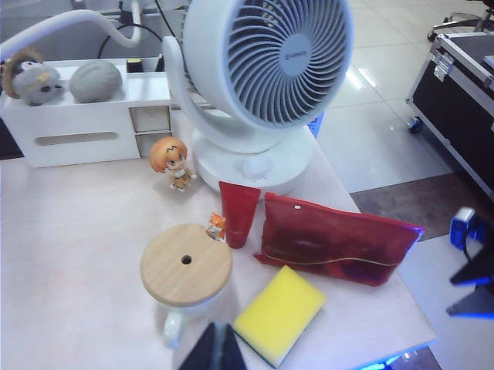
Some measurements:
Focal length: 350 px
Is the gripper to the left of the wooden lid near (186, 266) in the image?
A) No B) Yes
A
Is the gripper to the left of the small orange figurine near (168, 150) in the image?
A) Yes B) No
B
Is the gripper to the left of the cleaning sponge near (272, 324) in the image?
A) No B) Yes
B
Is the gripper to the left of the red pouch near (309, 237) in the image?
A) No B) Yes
B
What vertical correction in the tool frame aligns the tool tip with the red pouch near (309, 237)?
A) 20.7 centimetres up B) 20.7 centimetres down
B
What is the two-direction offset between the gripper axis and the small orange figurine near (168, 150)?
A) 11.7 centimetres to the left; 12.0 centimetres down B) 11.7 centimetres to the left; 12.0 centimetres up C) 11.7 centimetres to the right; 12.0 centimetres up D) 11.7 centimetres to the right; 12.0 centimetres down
A
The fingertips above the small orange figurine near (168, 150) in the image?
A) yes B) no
B
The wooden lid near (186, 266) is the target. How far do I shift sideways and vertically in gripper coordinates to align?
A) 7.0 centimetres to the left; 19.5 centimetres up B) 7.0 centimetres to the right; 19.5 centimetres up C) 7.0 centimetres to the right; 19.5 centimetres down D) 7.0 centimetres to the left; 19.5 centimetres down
D
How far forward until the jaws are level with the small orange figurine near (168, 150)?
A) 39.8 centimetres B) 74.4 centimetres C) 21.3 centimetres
A
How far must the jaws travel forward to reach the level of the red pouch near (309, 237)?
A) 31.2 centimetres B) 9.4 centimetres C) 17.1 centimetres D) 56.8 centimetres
A
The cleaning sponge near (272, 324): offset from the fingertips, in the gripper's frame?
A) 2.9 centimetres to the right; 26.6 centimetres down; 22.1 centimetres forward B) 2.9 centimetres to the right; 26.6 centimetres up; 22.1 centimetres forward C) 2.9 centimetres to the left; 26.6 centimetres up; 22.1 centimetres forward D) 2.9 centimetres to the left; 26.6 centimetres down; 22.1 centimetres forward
A
